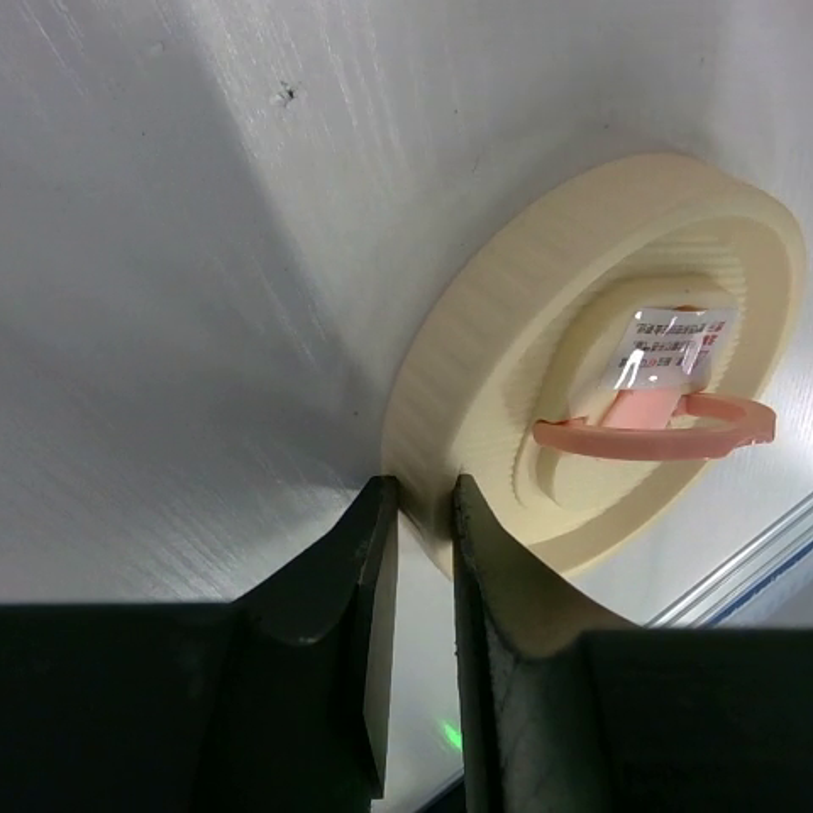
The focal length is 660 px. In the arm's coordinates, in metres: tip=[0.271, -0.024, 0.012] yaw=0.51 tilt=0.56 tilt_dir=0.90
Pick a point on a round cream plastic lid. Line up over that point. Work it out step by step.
Round cream plastic lid: pixel (649, 229)
Going straight down, the gripper lands at: (419, 492)
Offset right in the image: about 0.041 m
Offset up in the image: about 0.059 m
Image right, in the arm's axes = (cos(yaw), sin(yaw)) = (cos(0.51), sin(0.51)) = (0.873, 0.488)
Image up, in the arm's axes = (-sin(yaw), cos(yaw)) = (-0.488, 0.873)
Move = offset right * image right + offset up * image up = 0.041 * (0.873, 0.488) + 0.059 * (-0.488, 0.873) = (0.007, 0.072) m
New position = tip + move = (0.271, -0.024) + (0.007, 0.072) = (0.278, 0.048) m
Distance to move = sqrt(0.007^2 + 0.072^2) = 0.072 m
Lined up before the move (within 0.02 m)? 0.072 >= 0.02, so no
